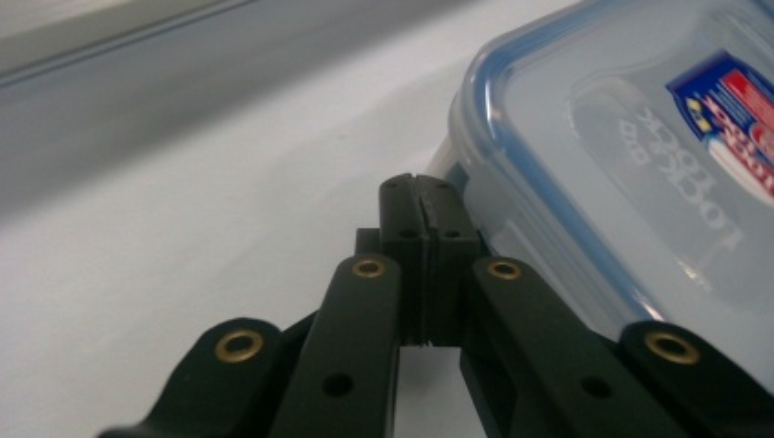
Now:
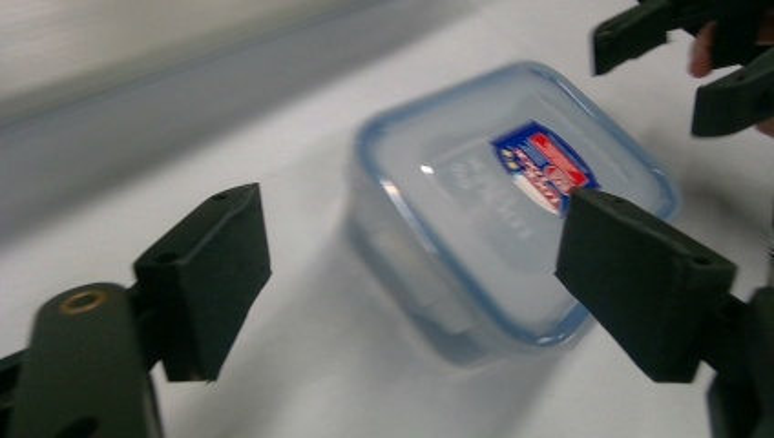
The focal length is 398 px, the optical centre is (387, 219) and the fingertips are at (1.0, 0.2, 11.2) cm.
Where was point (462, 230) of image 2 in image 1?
[638, 230]
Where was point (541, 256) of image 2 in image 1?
[759, 279]
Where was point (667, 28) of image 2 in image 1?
out of view
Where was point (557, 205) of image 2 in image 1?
[771, 191]
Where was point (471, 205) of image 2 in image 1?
[649, 190]
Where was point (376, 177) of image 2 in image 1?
[502, 138]
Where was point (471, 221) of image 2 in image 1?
[651, 216]
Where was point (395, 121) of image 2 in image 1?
[527, 50]
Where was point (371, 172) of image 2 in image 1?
[493, 128]
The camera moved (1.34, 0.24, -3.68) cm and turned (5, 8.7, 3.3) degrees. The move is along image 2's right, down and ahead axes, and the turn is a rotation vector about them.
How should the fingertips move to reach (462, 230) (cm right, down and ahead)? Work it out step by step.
Same point in image 1: (638, 230)
Lens distortion: small
With the camera's turn undone = (638, 230) rotated by (-5, -8.7, -3.3) degrees = (562, 251)
Parallax in x = 562 - 462 = 100 px
Pixels from centre = 562 - 387 = 175 px
Depth = (focal length * move right - pixels from centre * move ahead) / parallax = (398 * 1.34 - 175 * (-3.68)) / 100 = (533.32 - (-644)) / 100 = 1177.32 / 100 = 11.8 cm
Right of the camera = (x - centre x) * depth / focal length = (462 - 387) * 11.8 / 398 = 2.2 cm
Down from the camera = (y - centre y) * depth / focal length = (230 - 219) * 11.8 / 398 = 0.3 cm
Offset = (right, down, depth) - fingertips = (2.2, 0.3, 11.8) - (1.0, 0.2, 11.2) = (1.2, 0.1, 0.6) cm
Is that point where the fingertips would close? maybe
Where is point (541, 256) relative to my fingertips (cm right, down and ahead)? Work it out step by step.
Same point in image 1: (759, 279)
Lens distortion: small
With the camera's turn undone = (759, 279) rotated by (-5, -8.7, -3.3) degrees = (666, 288)
Parallax in x = 666 - 541 = 125 px
Pixels from centre = 666 - 387 = 279 px
Depth = (focal length * move right - pixels from centre * move ahead) / parallax = (398 * 1.34 - 279 * (-3.68)) / 125 = (533.32 - (-1026.72)) / 125 = 1560.04 / 125 = 12.5 cm
Right of the camera = (x - centre x) * depth / focal length = (541 - 387) * 12.5 / 398 = 4.8 cm
Down from the camera = (y - centre y) * depth / focal length = (256 - 219) * 12.5 / 398 = 1.2 cm
Offset = (right, down, depth) - fingertips = (4.8, 1.2, 12.5) - (1.0, 0.2, 11.2) = (3.8, 1.0, 1.3) cm
Is that point where the fingertips would close? maybe
